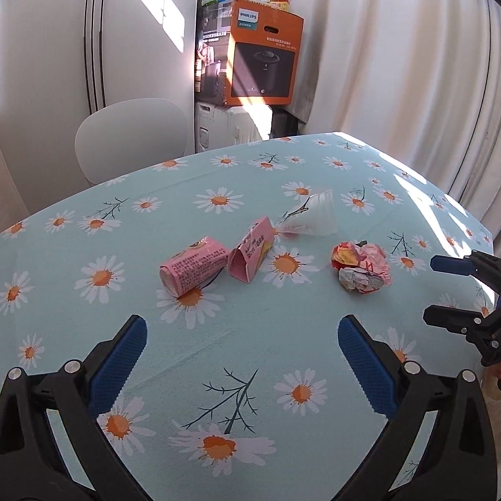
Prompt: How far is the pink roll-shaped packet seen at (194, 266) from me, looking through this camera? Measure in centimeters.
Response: 20.0 cm from the camera.

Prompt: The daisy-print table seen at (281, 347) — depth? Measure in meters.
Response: Around 0.184 m.

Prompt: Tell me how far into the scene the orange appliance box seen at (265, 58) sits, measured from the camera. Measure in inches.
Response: 31.9 in.

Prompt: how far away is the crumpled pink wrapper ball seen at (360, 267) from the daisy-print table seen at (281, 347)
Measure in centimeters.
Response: Estimated: 10.5 cm.

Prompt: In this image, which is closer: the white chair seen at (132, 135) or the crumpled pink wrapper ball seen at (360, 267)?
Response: The crumpled pink wrapper ball is the nearer one.

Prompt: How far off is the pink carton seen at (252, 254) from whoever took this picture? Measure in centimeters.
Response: About 22.0 cm.

